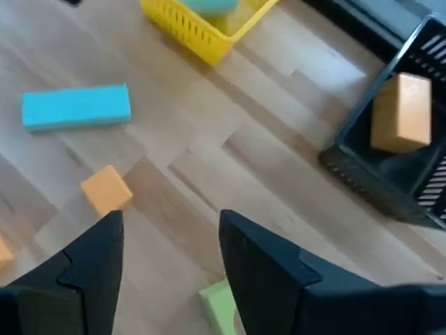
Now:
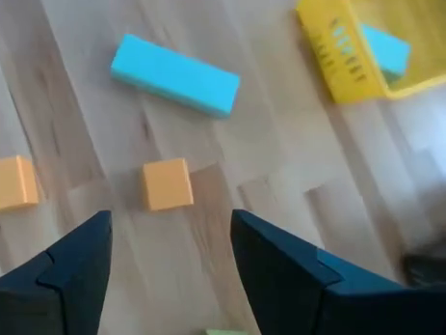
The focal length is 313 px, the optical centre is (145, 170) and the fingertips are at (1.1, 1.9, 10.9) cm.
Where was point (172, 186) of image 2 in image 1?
[111, 190]
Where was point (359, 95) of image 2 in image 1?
[218, 51]
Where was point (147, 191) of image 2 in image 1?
[93, 203]
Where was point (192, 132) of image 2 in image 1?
[111, 141]
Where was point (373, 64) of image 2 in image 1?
[207, 26]
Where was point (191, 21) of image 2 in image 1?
[70, 60]
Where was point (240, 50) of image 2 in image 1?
[119, 65]
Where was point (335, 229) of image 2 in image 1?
[258, 161]
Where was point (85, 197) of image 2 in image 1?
[51, 234]
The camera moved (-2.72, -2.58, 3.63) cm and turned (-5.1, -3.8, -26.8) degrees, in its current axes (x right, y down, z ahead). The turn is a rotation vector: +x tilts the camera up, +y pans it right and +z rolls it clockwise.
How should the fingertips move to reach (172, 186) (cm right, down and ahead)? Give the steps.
Match in image 1: (111, 190)
Lens distortion: small
Corrected for the turn = (111, 190) rotated by (5.1, 3.8, 26.8) degrees = (132, 150)
Disparity in x = 132 - 172 = -40 px
Pixels from centre = 132 - 145 = -13 px
Depth = (focal length * move right - pixels from centre * move ahead) / disparity = (313 * (-2.72) - (-13) * 3.63) / (-40) = (-851.36 - (-47.19)) / (-40) = -804.17 / (-40) = 20.1 cm
Right of the camera = (x - centre x) * depth / focal length = (172 - 145) * 20.1 / 313 = 1.7 cm
Down from the camera = (y - centre y) * depth / focal length = (186 - 170) * 20.1 / 313 = 1.0 cm
Offset = (right, down, depth) - fingertips = (1.7, 1.0, 20.1) - (1.1, 1.9, 10.9) = (0.6, -0.9, 9.2) cm
Would the fingertips close on that exact spot? no
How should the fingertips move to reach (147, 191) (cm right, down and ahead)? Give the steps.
Match in image 1: (93, 203)
Lens distortion: small
Corrected for the turn = (93, 203) rotated by (5.1, 3.8, 26.8) degrees = (111, 154)
Disparity in y = 154 - 191 = -37 px
Pixels from centre = 154 - 170 = -16 px
Depth = (focal length * move down - pixels from centre * move ahead) / disparity = (313 * (-2.58) - (-16) * 3.63) / (-37) = (-807.54 - (-58.08)) / (-37) = -749.46 / (-37) = 20.3 cm
Right of the camera = (x - centre x) * depth / focal length = (147 - 145) * 20.3 / 313 = 0.1 cm
Down from the camera = (y - centre y) * depth / focal length = (191 - 170) * 20.3 / 313 = 1.4 cm
Offset = (right, down, depth) - fingertips = (0.1, 1.4, 20.3) - (1.1, 1.9, 10.9) = (-1.0, -0.5, 9.4) cm
Would the fingertips close on that exact spot? no
